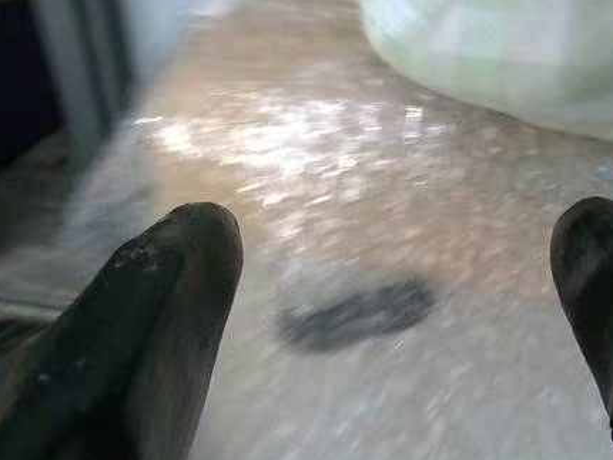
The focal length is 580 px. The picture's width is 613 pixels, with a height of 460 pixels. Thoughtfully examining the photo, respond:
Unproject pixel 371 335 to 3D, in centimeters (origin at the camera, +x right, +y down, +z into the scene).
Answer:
(2.3, 3.7, 20.6)

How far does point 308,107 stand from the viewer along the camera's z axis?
192 mm

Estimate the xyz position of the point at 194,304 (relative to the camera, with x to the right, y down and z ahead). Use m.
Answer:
(-0.015, 0.010, 0.079)

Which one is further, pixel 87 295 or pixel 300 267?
pixel 300 267

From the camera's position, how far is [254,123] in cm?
19.6

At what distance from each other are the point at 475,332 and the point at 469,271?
0.079ft

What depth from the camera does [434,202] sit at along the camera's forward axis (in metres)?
0.18

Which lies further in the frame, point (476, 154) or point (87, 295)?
point (476, 154)

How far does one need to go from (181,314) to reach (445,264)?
0.406 feet

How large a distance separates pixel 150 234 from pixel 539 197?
0.12 metres

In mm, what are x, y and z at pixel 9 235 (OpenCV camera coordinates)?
(-447, 7, 926)

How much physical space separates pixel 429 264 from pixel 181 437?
121 mm

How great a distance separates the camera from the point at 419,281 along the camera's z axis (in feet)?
0.62

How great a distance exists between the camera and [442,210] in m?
0.17

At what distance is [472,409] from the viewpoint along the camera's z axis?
20.6 centimetres

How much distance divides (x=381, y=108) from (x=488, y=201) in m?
0.05

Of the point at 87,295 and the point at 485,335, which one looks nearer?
the point at 87,295

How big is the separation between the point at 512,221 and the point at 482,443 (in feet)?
0.30

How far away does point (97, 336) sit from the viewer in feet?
0.21

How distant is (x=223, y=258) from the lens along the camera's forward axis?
0.09m

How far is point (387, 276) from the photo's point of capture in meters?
0.19
